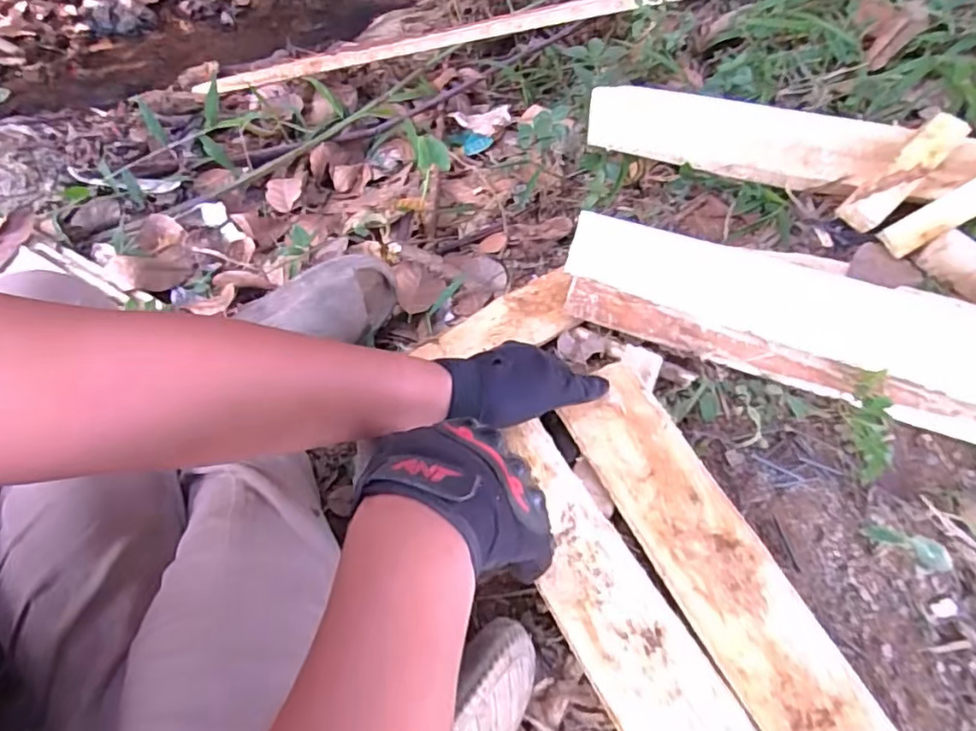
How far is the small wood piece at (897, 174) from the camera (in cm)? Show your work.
Edge pixels: (848, 226), (960, 118)
Real span: about 18.6 cm
Apparent span = sqrt((960 - 848)^2 + (226 - 118)^2) = 156 px
Focal length: about 600 px
Distance = focal length * real span / apparent span = 600 * 18.6 / 156 = 71.5 cm
